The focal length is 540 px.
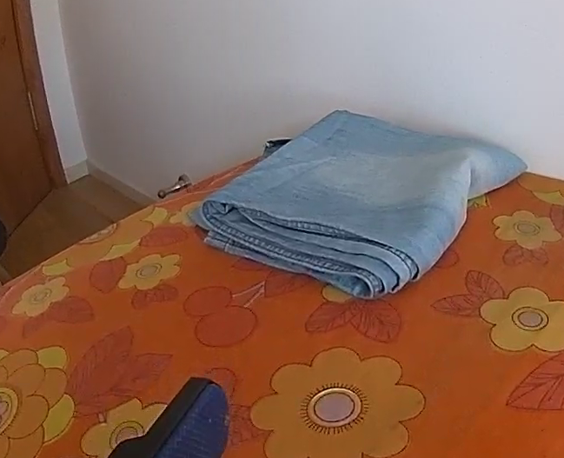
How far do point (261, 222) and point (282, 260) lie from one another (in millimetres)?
45

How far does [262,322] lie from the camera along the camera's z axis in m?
0.412

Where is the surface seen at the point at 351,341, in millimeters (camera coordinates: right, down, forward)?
(48, 79, 374)

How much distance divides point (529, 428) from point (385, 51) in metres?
0.519

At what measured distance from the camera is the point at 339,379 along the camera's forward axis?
34.3 centimetres

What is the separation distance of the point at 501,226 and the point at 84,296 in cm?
40.6

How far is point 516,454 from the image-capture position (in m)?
0.259

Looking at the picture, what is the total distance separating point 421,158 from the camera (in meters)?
0.535

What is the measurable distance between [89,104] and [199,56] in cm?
76.6

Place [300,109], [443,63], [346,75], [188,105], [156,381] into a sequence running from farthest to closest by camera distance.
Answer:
[188,105], [300,109], [346,75], [443,63], [156,381]

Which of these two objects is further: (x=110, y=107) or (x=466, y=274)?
(x=110, y=107)

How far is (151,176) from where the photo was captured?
140.9cm

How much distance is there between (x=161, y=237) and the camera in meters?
0.576

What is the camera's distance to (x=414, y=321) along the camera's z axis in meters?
0.378

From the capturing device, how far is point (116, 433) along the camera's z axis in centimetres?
33.2

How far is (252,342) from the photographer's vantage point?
392 millimetres

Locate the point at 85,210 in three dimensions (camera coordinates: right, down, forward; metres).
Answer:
(-0.604, -0.055, 1.555)

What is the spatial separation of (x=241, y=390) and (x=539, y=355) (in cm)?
20.2

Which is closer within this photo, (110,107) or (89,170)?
(110,107)

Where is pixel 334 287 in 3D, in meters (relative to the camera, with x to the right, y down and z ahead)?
(0.042, 0.047, 0.436)

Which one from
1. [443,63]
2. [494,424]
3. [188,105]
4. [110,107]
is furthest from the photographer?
[110,107]

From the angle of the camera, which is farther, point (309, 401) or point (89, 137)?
point (89, 137)

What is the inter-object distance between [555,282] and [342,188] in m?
0.225
